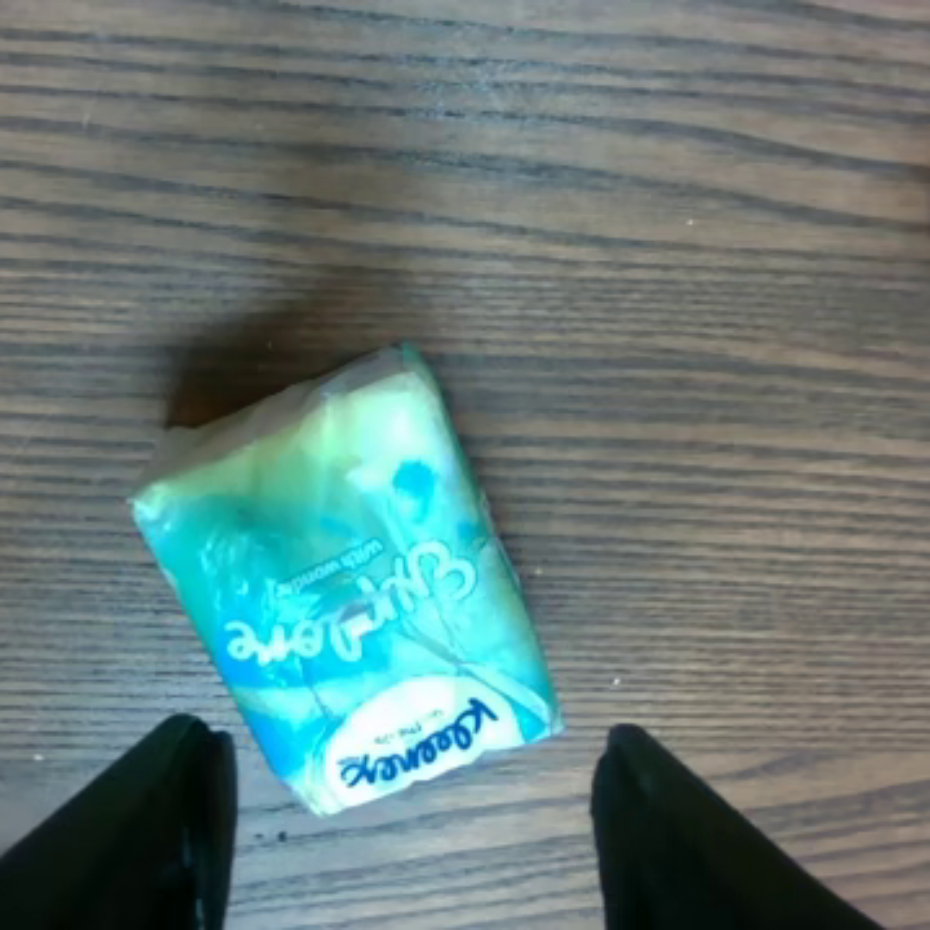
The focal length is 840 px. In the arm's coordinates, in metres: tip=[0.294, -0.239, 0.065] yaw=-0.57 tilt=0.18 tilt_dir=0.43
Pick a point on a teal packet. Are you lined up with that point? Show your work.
Teal packet: at (308, 502)
Spot straight below the gripper: (376, 618)
Error right in the image ≈ -0.010 m
Error up in the image ≈ 0.018 m
Image right, in the arm's axes = (cos(yaw), sin(yaw)) = (cos(-0.57), sin(-0.57)) = (0.842, -0.540)
Image up, in the arm's axes = (-sin(yaw), cos(yaw)) = (0.540, 0.842)
Move = error right · image right + error up · image up = -0.010 · (0.842, -0.540) + 0.018 · (0.540, 0.842) = (0.001, 0.021) m
New position = tip + move = (0.294, -0.239) + (0.001, 0.021) = (0.295, -0.218) m
Length of the move = √(0.001² + 0.021²) = 0.021 m
Lined up (within 0.02 m)? 0.021 ≥ 0.02, so no
